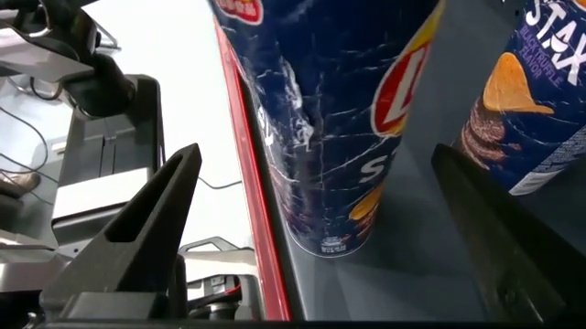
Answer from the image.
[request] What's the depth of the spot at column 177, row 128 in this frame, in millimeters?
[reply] 1507 mm
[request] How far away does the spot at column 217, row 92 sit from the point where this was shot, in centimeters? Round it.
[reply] 159 cm
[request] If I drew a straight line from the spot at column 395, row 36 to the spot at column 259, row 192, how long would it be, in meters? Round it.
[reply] 0.21 m
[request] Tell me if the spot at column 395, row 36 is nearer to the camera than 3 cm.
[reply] no
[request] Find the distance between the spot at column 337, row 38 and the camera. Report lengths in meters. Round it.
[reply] 0.06 m
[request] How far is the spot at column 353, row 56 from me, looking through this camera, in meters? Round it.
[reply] 0.07 m
